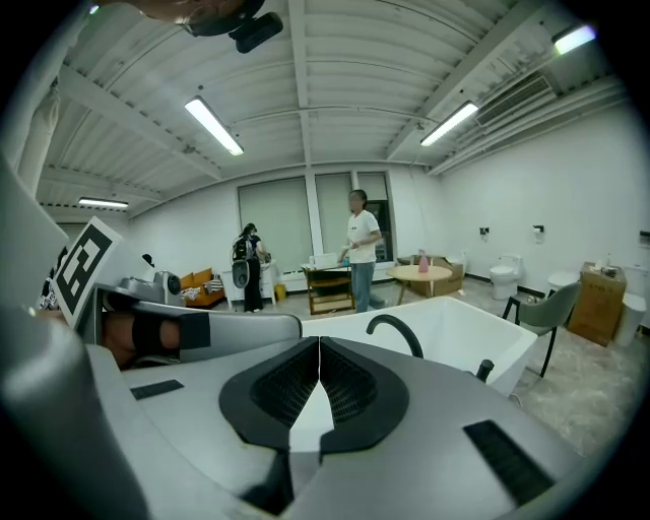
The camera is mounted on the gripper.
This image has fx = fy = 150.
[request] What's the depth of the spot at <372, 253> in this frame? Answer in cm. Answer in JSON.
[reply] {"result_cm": 158.2}
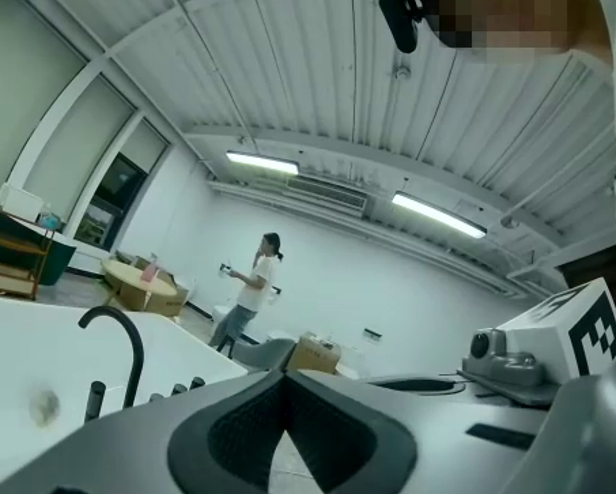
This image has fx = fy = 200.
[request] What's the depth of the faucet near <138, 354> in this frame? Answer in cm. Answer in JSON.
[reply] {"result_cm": 31.8}
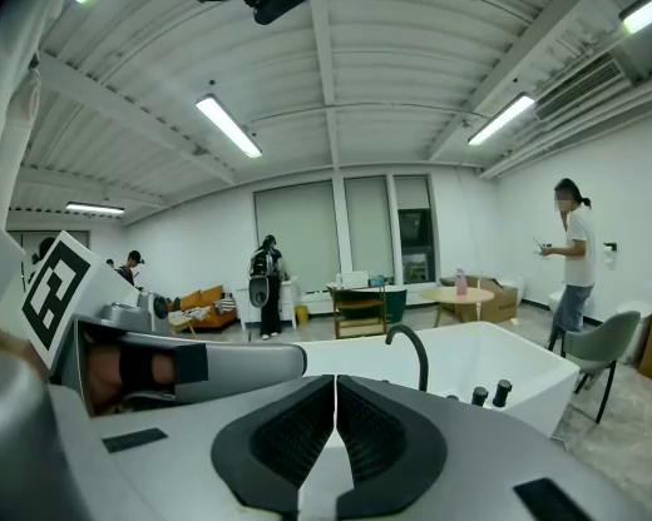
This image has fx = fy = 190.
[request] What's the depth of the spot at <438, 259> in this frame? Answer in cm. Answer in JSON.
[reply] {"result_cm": 326.0}
